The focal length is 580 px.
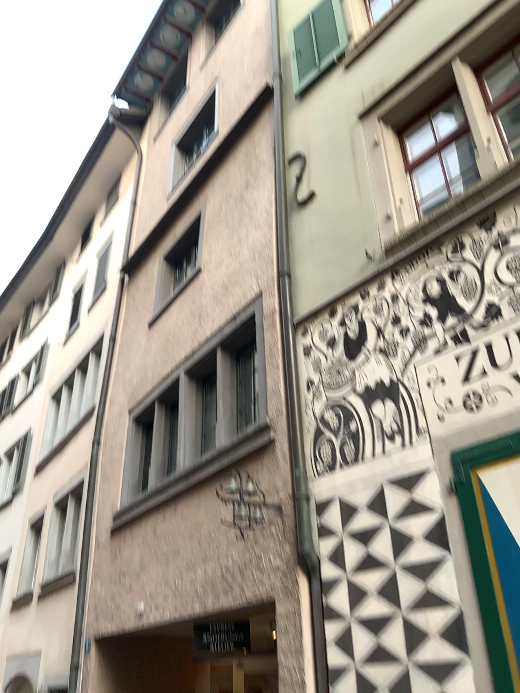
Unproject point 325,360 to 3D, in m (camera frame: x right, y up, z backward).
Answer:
(0.51, -0.12, -4.63)

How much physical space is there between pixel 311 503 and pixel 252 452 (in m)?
0.62

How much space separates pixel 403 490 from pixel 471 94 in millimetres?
3095

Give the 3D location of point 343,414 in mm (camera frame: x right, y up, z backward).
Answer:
(614, -515, -4301)

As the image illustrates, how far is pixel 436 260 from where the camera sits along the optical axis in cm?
410

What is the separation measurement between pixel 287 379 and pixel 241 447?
72 cm

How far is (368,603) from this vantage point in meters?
3.66

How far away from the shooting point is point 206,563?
16.4 feet

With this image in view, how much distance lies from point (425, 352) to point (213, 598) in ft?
9.01

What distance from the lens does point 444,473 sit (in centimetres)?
354

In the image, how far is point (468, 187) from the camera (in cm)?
415

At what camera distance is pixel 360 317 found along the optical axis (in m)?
4.48

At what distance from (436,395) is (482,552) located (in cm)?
99

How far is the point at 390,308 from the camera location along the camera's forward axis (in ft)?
14.0

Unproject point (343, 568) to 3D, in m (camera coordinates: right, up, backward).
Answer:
(0.55, -1.50, -3.88)

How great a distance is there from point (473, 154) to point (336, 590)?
3.32 m

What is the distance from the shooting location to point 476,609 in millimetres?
3137

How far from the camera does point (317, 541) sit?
4125mm
